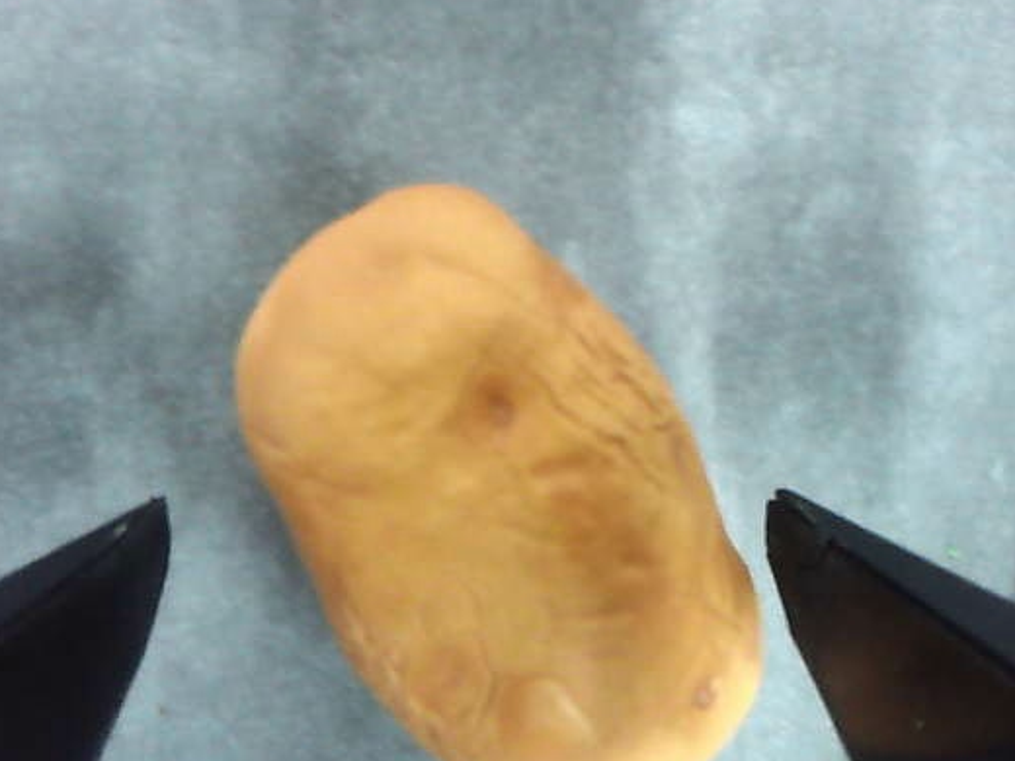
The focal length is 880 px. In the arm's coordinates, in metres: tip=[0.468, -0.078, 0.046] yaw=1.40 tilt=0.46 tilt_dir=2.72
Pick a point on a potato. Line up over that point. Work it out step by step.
Potato: at (496, 500)
Where the gripper would land: (470, 523)
Gap right in the picture ≈ 0.000 m
Gap up in the picture ≈ 0.005 m
Picture right, in the arm's axes = (cos(yaw), sin(yaw)) = (cos(1.40), sin(1.40)) = (0.170, 0.985)
Picture up, in the arm's axes = (-sin(yaw), cos(yaw)) = (-0.985, 0.170)
Move = gap right × picture right + gap up × picture up = 0.000 × (0.170, 0.985) + 0.005 × (-0.985, 0.170) = (-0.005, 0.001) m
Goal = tip + move = (0.468, -0.078) + (-0.005, 0.001) = (0.463, -0.077) m
Distance to move = √((-0.005)² + 0.001²) = 0.005 m
Lined up before the move (within 0.02 m)? 0.005 < 0.02, so yes
